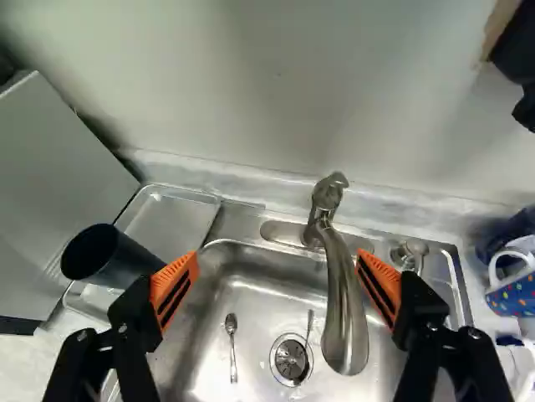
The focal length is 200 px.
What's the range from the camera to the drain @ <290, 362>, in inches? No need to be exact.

about 20 inches

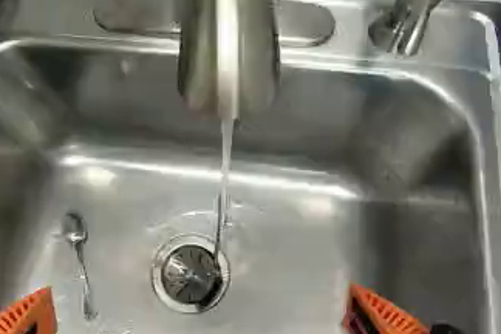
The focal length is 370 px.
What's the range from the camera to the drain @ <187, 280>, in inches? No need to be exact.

about 21 inches

